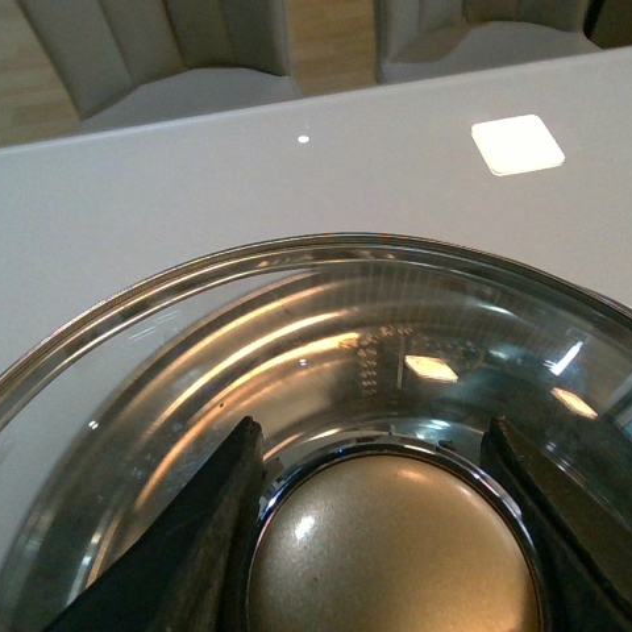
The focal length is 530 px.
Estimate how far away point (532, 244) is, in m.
0.39
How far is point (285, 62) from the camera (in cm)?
106.8
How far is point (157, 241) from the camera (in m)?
0.42
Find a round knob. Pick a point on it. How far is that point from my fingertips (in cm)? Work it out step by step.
Where the fingertips would meet: pixel (369, 434), depth ≈ 10.2 cm
Round knob: pixel (393, 560), depth ≈ 7.4 cm
Ahead = object depth - fingertip depth = 7.4 - 10.2 = -2.8 cm
Right of the fingertips ≈ 0.1 cm
Down from the fingertips ≈ 1.2 cm
Total distance = sqrt(ahead^2 + right^2 + down^2) = sqrt((-2.8)^2 + 0.1^2 + 1.2^2) = 3.0 cm
